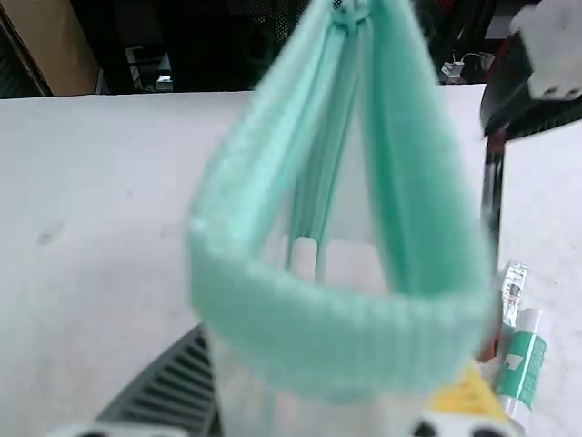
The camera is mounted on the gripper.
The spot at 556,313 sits 0.288 m from the camera.
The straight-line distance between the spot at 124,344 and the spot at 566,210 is 0.371 m.
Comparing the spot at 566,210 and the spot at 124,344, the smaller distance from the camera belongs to the spot at 124,344.
